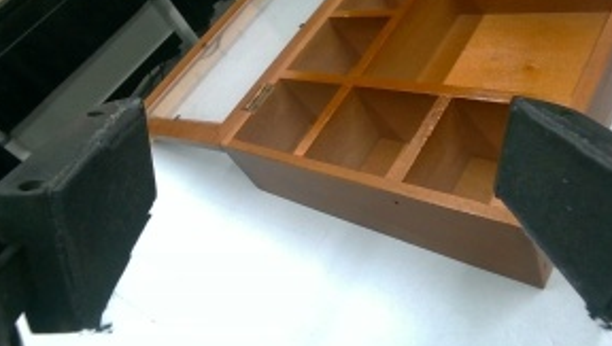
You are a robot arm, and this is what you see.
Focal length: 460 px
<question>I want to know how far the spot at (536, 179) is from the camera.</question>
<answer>94 millimetres</answer>
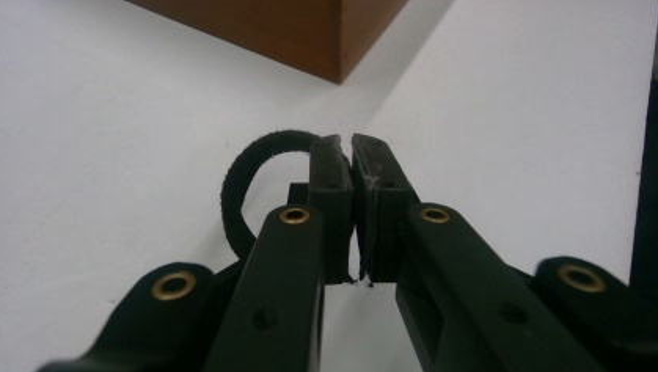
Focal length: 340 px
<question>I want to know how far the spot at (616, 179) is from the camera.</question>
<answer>151 millimetres</answer>
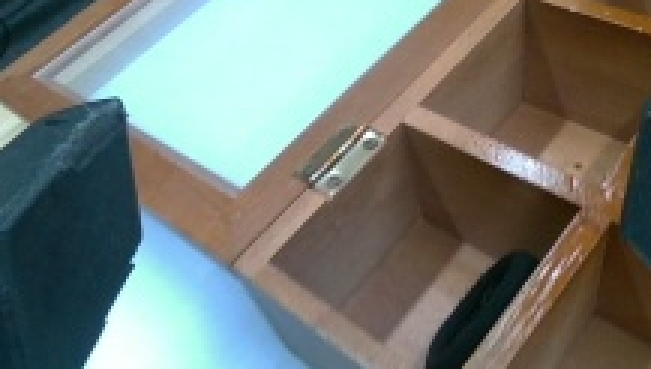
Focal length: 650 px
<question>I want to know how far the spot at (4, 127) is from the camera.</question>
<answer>324 millimetres</answer>
